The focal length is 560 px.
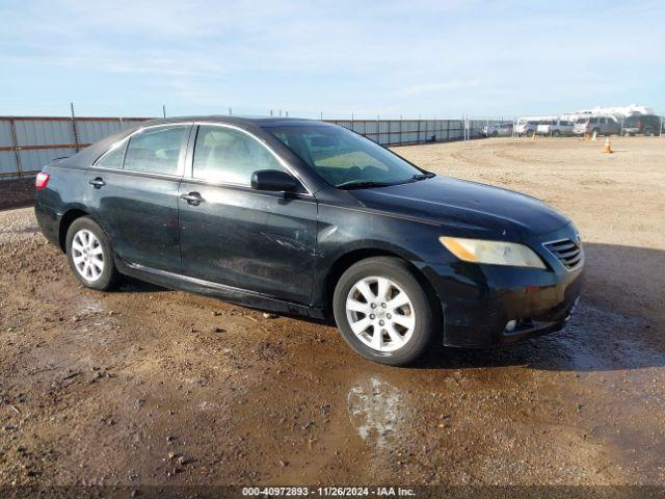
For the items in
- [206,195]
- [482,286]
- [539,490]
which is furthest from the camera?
[206,195]

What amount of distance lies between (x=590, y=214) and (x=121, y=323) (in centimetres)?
768

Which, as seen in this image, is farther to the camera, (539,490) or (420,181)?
(420,181)

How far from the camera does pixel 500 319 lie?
345 centimetres

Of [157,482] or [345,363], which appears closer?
[157,482]

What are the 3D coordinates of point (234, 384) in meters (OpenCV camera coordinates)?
(-0.62, 0.86, 3.57)

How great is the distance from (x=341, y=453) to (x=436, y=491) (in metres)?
0.52

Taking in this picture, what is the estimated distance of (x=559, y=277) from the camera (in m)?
3.63

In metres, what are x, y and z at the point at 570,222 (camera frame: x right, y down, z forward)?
(1.80, -0.20, 4.23)

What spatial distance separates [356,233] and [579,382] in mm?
1730

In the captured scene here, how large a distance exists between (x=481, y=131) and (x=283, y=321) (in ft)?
205

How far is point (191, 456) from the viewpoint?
2811 millimetres

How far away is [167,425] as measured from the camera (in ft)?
10.2

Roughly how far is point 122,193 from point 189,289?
109 cm

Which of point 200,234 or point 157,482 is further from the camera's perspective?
point 200,234

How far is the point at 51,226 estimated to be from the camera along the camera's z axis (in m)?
5.52

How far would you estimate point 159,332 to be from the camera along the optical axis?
4.42 meters

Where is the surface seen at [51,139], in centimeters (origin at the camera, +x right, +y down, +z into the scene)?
(-855, -334, 1708)

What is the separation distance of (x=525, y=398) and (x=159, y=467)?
7.00 ft

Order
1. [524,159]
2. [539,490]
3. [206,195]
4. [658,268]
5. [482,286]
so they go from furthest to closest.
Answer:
[524,159], [658,268], [206,195], [482,286], [539,490]

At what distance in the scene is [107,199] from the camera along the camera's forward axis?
196 inches

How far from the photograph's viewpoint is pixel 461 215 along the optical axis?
3.68 m

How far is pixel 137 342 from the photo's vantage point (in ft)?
13.9
